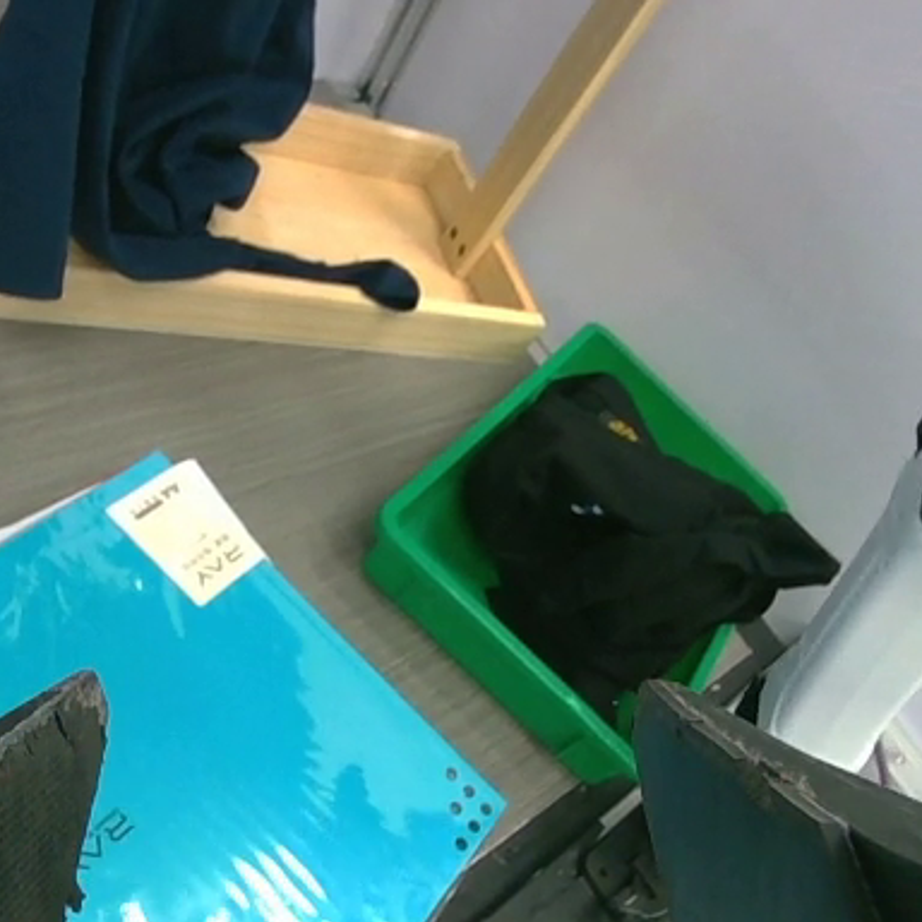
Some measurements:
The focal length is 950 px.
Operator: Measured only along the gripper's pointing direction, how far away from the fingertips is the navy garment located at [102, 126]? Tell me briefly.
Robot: 38.7 centimetres ahead.
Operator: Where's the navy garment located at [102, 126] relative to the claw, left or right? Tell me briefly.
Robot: Going by the photo, left.
